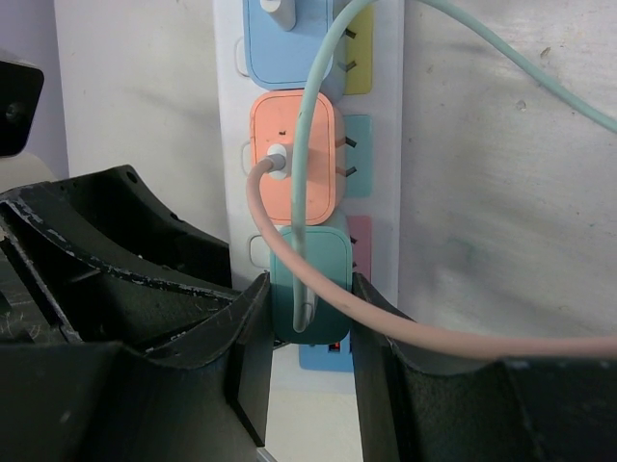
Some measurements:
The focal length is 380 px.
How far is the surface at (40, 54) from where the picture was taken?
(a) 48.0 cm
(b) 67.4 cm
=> (a)
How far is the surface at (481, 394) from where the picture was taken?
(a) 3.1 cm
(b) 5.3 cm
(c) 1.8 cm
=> (a)
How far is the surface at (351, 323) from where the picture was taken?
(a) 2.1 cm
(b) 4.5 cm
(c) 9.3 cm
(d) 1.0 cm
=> (c)
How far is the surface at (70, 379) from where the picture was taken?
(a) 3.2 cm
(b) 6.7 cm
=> (a)
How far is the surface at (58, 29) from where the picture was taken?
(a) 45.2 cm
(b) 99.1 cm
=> (a)
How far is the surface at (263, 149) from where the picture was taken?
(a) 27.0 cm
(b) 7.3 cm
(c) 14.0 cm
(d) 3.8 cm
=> (c)
